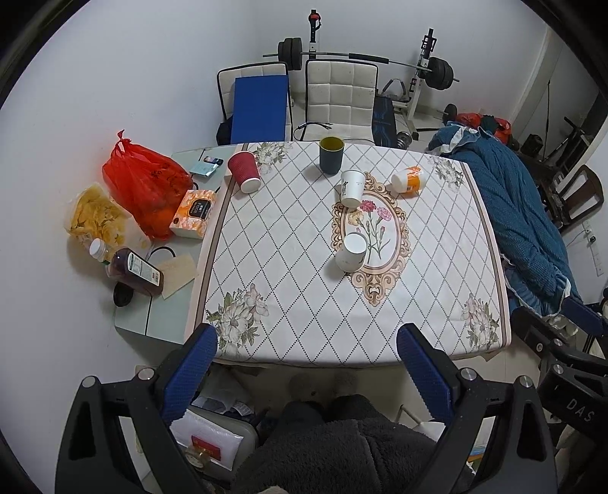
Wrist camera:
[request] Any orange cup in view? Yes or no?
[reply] Yes
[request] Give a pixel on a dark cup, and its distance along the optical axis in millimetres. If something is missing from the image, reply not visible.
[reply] (331, 154), 610 mm
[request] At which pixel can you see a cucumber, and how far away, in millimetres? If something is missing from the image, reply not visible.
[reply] not visible
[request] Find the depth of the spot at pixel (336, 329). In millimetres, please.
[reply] 510 mm
